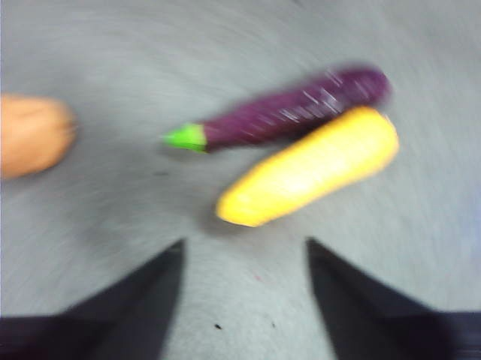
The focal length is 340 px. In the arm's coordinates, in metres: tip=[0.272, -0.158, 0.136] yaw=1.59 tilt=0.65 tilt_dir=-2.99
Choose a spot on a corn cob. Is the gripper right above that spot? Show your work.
Corn cob: pixel (312, 169)
Going straight down, the gripper lands at: (264, 263)
Offset right in the image ≈ 0.037 m
Offset up in the image ≈ 0.061 m
Image right, in the arm's axes = (cos(yaw), sin(yaw)) = (cos(1.59), sin(1.59)) = (-0.019, 1.000)
Image up, in the arm's axes = (-sin(yaw), cos(yaw)) = (-1.000, -0.019)
Move = offset right × image right + offset up × image up = 0.037 × (-0.019, 1.000) + 0.061 × (-1.000, -0.019) = (-0.062, 0.036) m
Target = tip + move = (0.272, -0.158) + (-0.062, 0.036) = (0.210, -0.122) m
Length of the move = √((-0.062)² + 0.036²) = 0.072 m
Lined up (within 0.02 m)? 0.072 ≥ 0.02, so no
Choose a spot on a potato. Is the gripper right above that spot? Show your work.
Potato: pixel (30, 134)
Going straight down, the gripper lands at: (264, 263)
Offset right in the image ≈ -0.161 m
Offset up in the image ≈ 0.089 m
Image right, in the arm's axes = (cos(yaw), sin(yaw)) = (cos(1.59), sin(1.59)) = (-0.019, 1.000)
Image up, in the arm's axes = (-sin(yaw), cos(yaw)) = (-1.000, -0.019)
Move = offset right × image right + offset up × image up = -0.161 × (-0.019, 1.000) + 0.089 × (-1.000, -0.019) = (-0.086, -0.163) m
Target = tip + move = (0.272, -0.158) + (-0.086, -0.163) = (0.186, -0.321) m
Length of the move = √((-0.086)² + (-0.163)²) = 0.184 m
Lined up (within 0.02 m)? 0.184 ≥ 0.02, so no
